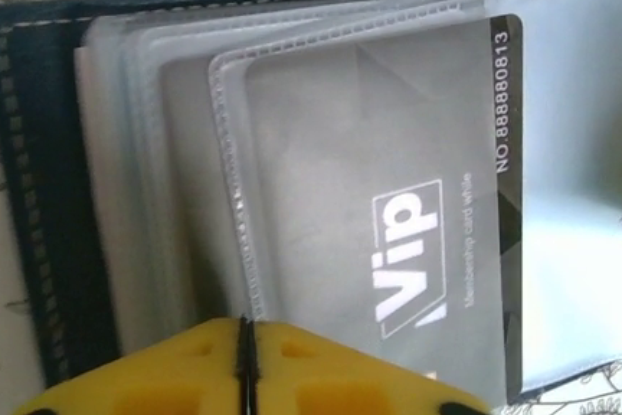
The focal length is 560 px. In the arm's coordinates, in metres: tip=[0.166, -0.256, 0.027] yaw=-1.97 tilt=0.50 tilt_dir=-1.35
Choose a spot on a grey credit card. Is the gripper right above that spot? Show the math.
Grey credit card: at (377, 133)
Where the gripper would land: (213, 307)
Gap right in the image ≈ 0.025 m
Gap up in the image ≈ 0.034 m
Image right, in the arm's axes = (cos(yaw), sin(yaw)) = (cos(-1.97), sin(-1.97)) = (-0.389, -0.921)
Image up, in the arm's axes = (-sin(yaw), cos(yaw)) = (0.921, -0.389)
Move = gap right * image right + gap up * image up = 0.025 * (-0.389, -0.921) + 0.034 * (0.921, -0.389) = (0.022, -0.036) m
Target = tip + move = (0.166, -0.256) + (0.022, -0.036) = (0.188, -0.292) m
Length of the move = sqrt(0.022^2 + (-0.036)^2) = 0.042 m
Lined up (within 0.02 m)? 0.042 >= 0.02, so no
